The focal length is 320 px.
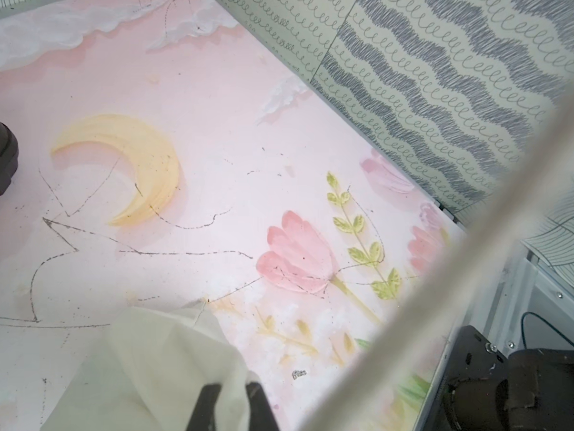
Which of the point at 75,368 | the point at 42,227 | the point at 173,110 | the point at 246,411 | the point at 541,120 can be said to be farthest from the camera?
the point at 541,120

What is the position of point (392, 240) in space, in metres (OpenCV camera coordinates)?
(0.147, 0.034, 0.501)

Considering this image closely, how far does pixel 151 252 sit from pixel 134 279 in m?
0.034

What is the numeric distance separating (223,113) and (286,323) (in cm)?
29.1

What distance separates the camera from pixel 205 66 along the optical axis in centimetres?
49.5

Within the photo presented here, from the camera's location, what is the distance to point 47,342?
10.32 inches

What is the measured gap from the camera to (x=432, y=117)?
1.888 ft

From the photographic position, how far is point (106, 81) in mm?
407

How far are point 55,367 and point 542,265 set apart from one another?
2.364ft

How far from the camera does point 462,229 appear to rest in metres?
0.606

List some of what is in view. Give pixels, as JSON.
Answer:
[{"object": "cloth", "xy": [136, 388]}, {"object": "thin white cord", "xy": [508, 222]}]

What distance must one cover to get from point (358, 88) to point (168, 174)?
391 mm

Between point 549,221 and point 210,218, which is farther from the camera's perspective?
point 549,221

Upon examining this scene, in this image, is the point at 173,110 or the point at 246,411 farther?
the point at 173,110

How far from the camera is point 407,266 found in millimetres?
492

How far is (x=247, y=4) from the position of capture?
634mm

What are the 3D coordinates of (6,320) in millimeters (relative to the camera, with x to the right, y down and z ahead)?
(-258, 91, 254)

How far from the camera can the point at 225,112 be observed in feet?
1.548
